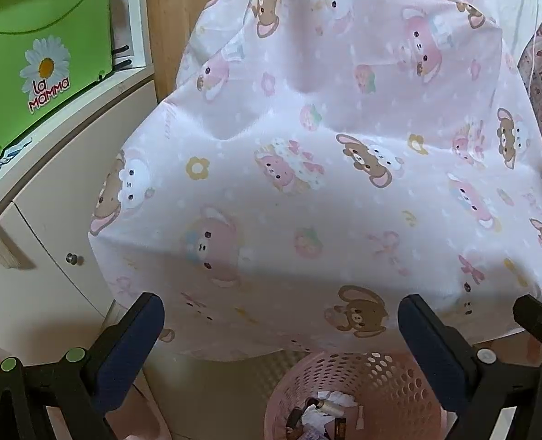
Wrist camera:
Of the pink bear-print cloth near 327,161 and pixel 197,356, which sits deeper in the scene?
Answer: Pixel 197,356
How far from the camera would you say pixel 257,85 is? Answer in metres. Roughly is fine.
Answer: 0.29 m
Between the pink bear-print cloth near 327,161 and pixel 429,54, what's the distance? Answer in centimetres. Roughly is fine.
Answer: 17 cm
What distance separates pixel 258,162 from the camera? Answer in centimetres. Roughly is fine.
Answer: 28 cm
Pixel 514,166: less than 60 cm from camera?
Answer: Yes
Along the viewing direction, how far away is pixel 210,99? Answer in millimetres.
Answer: 273 mm
